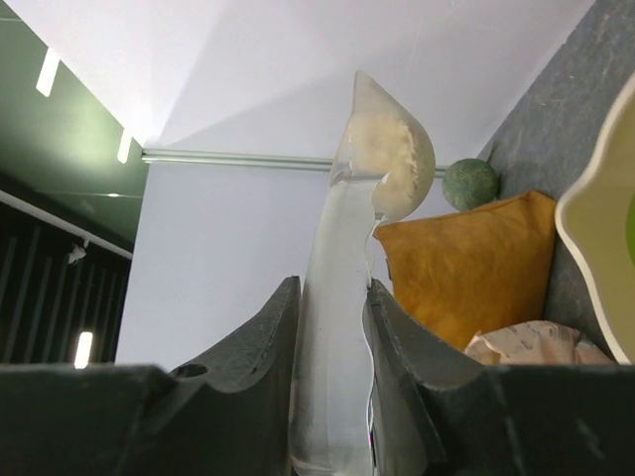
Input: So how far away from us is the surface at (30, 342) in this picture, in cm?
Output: 237.7 centimeters.
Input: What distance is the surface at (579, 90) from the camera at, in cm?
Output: 61.7 centimeters.
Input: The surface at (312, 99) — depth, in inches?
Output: 37.1 inches.
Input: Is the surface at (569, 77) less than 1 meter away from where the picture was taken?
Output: Yes.
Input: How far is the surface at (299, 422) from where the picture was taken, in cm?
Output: 12.4 centimeters.
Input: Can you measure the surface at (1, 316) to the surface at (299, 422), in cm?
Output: 260.4 centimeters.
